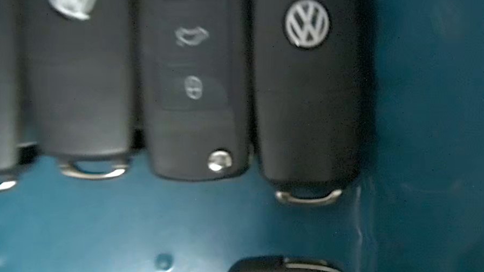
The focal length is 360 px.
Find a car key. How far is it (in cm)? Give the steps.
Pixel: (192, 8)
Edge pixels: (141, 57), (246, 54)
Apparent size = √((246 − 141)² + (57 − 54)²) = 105 px
Real size ≈ 2.7 cm
Depth = focal length × real size / apparent size = 360 × 2.7 / 105 = 9.3 cm
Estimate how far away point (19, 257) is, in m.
0.12
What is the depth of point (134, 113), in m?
0.10
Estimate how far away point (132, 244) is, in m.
0.12
